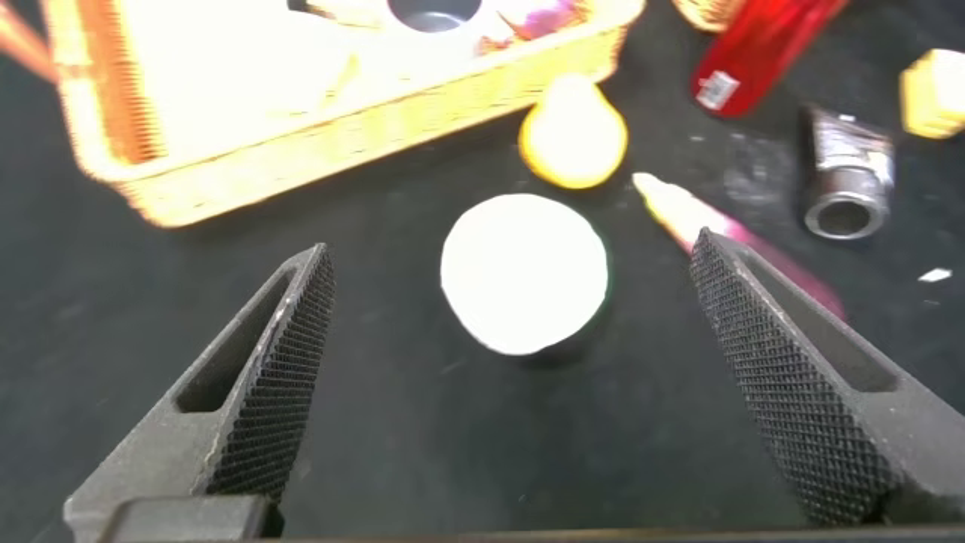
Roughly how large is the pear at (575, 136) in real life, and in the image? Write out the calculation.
Physical span ≈ 6.9 cm
Opposite edges: (545, 179), (604, 97)
Apparent span = √((604 - 545)² + (179 - 97)²) = 101 px
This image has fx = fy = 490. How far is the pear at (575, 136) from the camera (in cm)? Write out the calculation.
Distance = focal length × physical span / apparent span = 490 × 6.9 / 101 = 33.5 cm
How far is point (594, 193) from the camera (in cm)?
38.1
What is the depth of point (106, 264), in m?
0.343
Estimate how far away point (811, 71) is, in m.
0.436
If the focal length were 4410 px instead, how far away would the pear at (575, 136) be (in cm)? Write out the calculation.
Distance = focal length × physical span / apparent span = 4410 × 6.9 / 101 = 301.3 cm
